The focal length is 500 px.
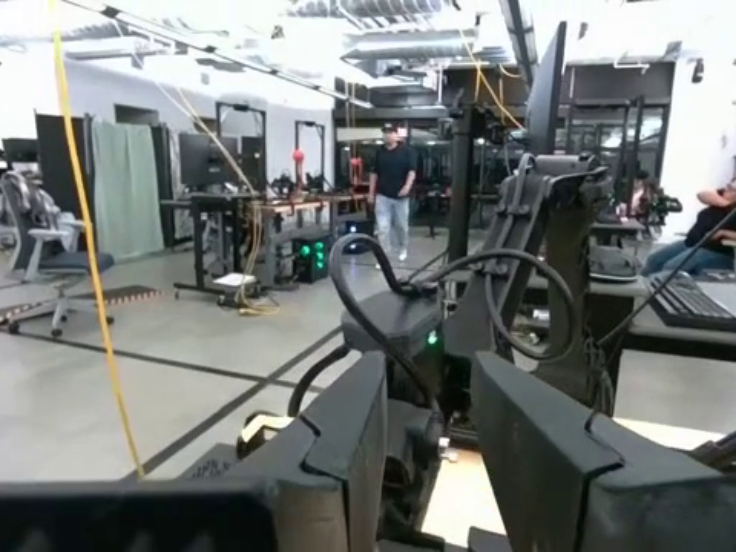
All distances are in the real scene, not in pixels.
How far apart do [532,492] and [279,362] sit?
3271 millimetres

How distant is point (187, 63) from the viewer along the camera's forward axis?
5816mm

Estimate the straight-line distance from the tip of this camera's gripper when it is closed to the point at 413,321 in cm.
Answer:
22.7

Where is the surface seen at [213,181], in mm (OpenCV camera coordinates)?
(-1432, -877, 4649)

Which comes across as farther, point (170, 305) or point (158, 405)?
point (170, 305)

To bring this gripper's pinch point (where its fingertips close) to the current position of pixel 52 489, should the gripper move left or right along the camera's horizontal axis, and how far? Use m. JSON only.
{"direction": "left", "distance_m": 0.035}

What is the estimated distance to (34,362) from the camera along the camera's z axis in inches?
121.95

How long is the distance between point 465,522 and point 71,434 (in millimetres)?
2363

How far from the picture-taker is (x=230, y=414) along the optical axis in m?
2.564

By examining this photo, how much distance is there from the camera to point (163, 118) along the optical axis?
19.617 feet

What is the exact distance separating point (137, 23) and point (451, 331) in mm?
5896

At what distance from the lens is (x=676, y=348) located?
1031mm

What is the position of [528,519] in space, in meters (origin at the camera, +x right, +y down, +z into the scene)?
(0.024, 0.037, 0.074)

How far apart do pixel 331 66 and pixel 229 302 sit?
313.4 centimetres

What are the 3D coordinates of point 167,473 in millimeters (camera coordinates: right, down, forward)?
(-840, 828, 2081)

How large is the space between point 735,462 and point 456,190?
2.585 ft

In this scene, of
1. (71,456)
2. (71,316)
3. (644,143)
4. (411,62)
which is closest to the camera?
(71,456)

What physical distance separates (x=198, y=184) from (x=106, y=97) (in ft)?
7.448

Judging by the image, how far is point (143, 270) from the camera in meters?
5.482

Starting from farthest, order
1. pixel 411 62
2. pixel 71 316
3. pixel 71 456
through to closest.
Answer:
pixel 411 62 > pixel 71 316 > pixel 71 456

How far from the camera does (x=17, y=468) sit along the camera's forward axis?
2056mm

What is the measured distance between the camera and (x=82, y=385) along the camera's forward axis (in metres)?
2.818

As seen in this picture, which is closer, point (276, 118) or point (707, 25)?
point (707, 25)

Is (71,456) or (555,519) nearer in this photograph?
(555,519)

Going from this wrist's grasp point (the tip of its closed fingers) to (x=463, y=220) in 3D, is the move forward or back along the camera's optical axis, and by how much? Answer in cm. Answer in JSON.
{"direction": "forward", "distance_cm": 111.5}

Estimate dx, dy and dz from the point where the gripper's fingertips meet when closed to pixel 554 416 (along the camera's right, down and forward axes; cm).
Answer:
(1.4, 0.0, -3.8)

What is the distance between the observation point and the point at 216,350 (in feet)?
11.249
